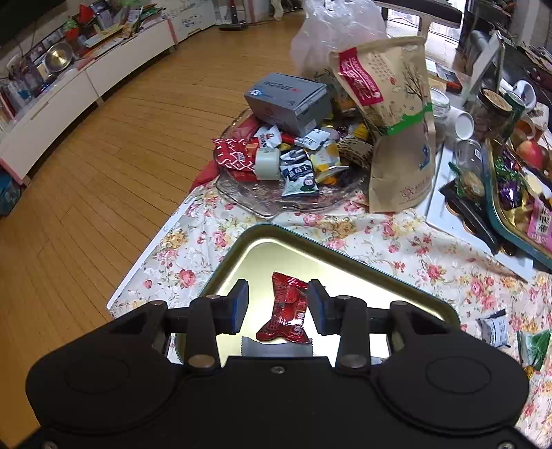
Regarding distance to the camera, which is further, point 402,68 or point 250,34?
point 250,34

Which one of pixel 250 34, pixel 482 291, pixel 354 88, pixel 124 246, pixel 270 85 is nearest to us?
pixel 354 88

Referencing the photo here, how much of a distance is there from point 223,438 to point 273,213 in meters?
0.313

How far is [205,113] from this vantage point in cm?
103.3

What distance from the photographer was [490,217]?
29.0cm

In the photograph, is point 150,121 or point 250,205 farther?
point 150,121

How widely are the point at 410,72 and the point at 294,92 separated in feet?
0.582

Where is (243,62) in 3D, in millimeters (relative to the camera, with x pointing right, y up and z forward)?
(-207, 951, 1287)

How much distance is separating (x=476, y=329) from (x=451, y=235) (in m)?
0.144

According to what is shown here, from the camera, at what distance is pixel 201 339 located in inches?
2.74

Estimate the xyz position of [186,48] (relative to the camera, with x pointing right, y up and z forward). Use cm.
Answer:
(-71.5, 136.6, 156.3)

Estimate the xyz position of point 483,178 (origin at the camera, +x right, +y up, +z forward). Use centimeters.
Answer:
(34.4, 7.8, 32.6)

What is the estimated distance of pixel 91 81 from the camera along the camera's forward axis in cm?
111.0

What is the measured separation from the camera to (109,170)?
0.918m

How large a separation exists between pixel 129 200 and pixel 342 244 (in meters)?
0.798

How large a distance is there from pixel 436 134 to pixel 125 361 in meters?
0.470

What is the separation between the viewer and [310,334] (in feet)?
0.942

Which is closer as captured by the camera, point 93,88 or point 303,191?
point 303,191

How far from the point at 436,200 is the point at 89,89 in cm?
183.6

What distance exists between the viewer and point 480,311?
0.886 feet

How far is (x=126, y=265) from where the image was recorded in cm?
69.6

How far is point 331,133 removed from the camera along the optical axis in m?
0.402

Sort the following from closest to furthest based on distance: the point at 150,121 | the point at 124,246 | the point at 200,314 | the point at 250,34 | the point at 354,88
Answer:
the point at 200,314, the point at 354,88, the point at 124,246, the point at 150,121, the point at 250,34
